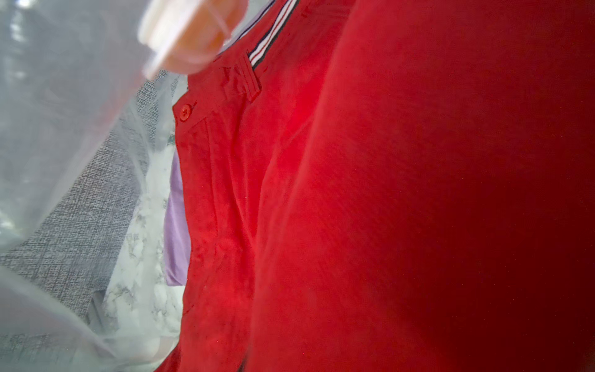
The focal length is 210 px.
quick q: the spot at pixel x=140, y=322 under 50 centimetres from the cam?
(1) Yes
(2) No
1
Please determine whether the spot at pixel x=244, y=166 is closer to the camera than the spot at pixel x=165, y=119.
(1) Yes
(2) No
1
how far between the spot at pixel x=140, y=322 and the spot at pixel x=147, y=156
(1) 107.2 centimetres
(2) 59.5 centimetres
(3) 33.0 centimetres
3
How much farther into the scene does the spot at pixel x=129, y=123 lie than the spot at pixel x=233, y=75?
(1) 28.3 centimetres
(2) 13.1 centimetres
1
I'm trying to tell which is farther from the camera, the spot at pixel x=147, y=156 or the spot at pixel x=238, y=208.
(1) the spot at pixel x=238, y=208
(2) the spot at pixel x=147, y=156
2
